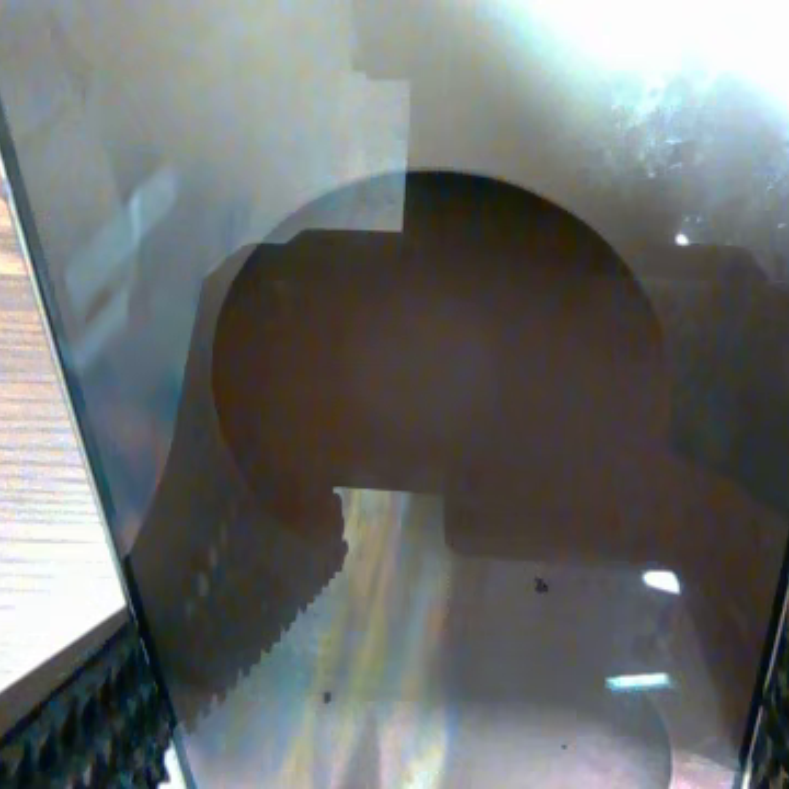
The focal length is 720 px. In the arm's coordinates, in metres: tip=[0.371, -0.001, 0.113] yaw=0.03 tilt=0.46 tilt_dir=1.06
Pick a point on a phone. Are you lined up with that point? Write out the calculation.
Phone: at (450, 239)
Where the gripper would land: (469, 647)
Offset right in the image ≈ -0.007 m
Offset up in the image ≈ 0.050 m
Image right, in the arm's axes = (cos(yaw), sin(yaw)) = (cos(0.03), sin(0.03)) = (1.000, 0.030)
Image up, in the arm's axes = (-sin(yaw), cos(yaw)) = (-0.030, 1.000)
Move = offset right * image right + offset up * image up = -0.007 * (1.000, 0.030) + 0.050 * (-0.030, 1.000) = (-0.009, 0.050) m
Target = tip + move = (0.371, -0.001) + (-0.009, 0.050) = (0.362, 0.049) m
Distance to move = sqrt((-0.009)^2 + 0.050^2) = 0.051 m
Lined up (within 0.02 m)? 0.051 >= 0.02, so no
